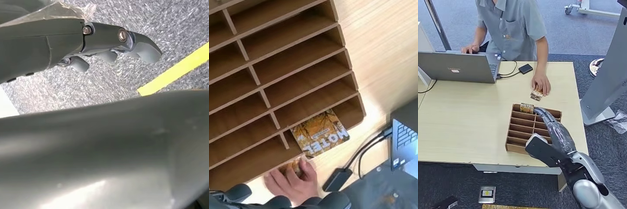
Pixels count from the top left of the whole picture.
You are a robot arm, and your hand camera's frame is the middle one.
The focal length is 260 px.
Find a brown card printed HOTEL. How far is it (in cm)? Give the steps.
Location: (319, 134)
Edges: (298, 145), (341, 123)
Apparent size = √((341 - 298)² + (145 - 123)²) = 48 px
True size ≈ 5.6 cm
Depth = focal length × true size / apparent size = 260 × 5.6 / 48 = 30.3 cm
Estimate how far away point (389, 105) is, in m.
0.55
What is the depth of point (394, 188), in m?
0.91
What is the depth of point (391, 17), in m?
0.40
